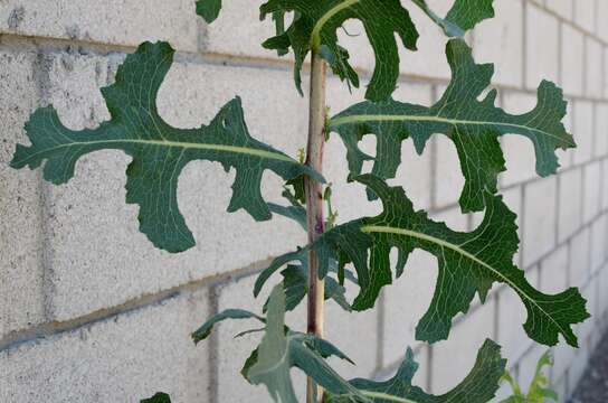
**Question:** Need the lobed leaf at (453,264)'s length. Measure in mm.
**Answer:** 196 millimeters, roughly.

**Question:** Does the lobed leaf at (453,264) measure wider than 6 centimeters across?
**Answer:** Yes.

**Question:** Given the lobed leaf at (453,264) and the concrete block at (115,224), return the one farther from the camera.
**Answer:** The concrete block is farther.

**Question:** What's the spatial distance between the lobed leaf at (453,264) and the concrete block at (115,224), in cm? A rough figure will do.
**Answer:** My estimate is 32 centimeters.

